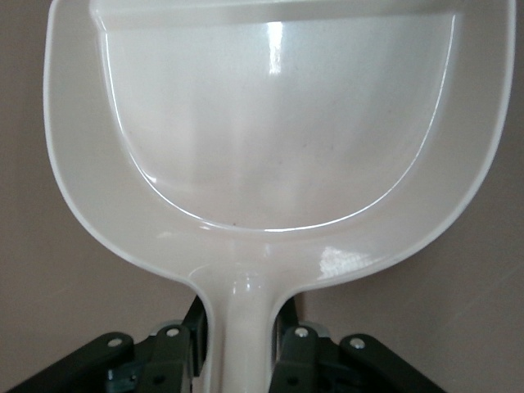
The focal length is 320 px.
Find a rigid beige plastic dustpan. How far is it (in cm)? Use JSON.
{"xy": [263, 151], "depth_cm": 19.0}
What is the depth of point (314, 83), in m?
0.183
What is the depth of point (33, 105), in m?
0.214
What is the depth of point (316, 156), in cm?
18.7
